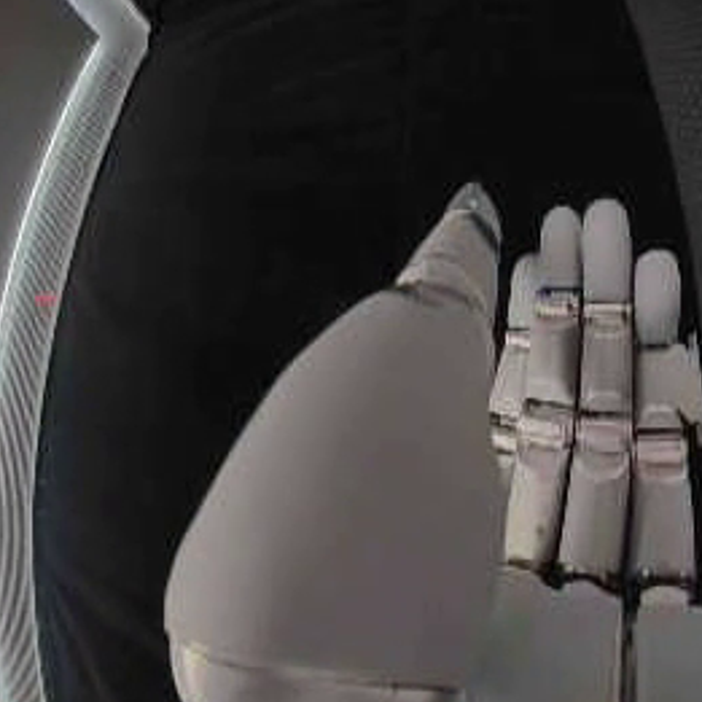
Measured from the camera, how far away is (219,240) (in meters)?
0.853

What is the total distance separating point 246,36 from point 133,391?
96.0 centimetres

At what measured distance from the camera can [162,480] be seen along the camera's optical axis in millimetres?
747

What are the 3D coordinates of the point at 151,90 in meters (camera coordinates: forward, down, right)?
(1.249, -0.816, -0.840)

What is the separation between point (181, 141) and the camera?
1.048m

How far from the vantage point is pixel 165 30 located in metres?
1.379

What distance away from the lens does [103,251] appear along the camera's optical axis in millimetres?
1057

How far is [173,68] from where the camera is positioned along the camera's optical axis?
1.222 m

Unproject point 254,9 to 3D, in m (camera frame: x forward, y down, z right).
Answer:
(1.108, -0.977, -0.399)

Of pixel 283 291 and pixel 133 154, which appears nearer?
pixel 283 291

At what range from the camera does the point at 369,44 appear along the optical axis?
805 millimetres

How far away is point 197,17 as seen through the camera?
1.274 m

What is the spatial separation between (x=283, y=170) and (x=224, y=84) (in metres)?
0.479

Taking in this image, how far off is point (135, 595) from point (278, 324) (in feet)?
1.942

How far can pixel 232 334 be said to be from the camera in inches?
30.12

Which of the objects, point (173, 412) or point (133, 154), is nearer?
point (173, 412)

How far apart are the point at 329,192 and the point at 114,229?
0.805 m

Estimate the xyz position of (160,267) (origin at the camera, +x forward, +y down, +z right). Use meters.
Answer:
(0.918, -0.173, -0.516)

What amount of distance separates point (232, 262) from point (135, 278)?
14.34 inches

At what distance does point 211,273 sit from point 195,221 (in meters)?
0.164
